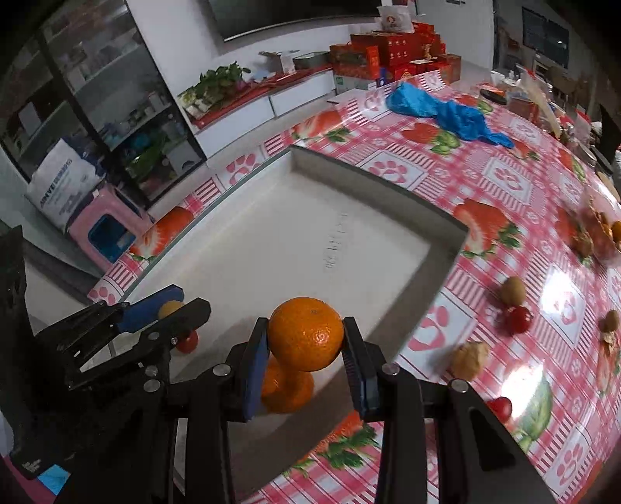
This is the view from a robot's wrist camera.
Can you tell if the husked fruit at column 470, row 361 is closer to the camera than point column 299, row 296?
Yes.
Which one is more distant from the lens: the blue cloth at column 446, row 111 or point column 263, row 321?
The blue cloth at column 446, row 111.
Can you measure the orange at column 306, row 333 to the blue cloth at column 446, row 111, in centimeters?
41.5 centimetres.
Please tell me whether point column 386, row 166 or the orange at column 306, row 333 is farther from the camera.
Point column 386, row 166.
Looking at this photo, what's the depth of point column 501, row 266, in centimeters?
16.6 centimetres.
Is the camera closer to point column 302, row 317 than to point column 354, row 282?
Yes.
